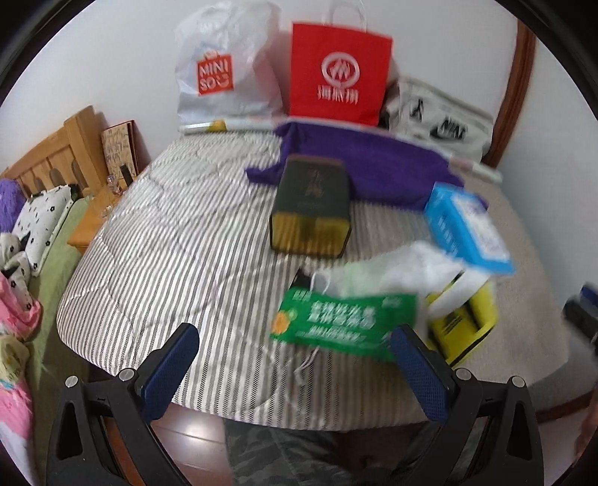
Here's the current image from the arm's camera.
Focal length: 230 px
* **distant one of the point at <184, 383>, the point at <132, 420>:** The point at <184, 383>
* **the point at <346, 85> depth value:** 411 millimetres
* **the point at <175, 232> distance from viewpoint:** 273 millimetres
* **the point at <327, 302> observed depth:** 203 millimetres
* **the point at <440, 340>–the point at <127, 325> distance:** 309 millimetres
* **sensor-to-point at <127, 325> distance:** 194 millimetres
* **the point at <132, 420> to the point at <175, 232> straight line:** 270 millimetres
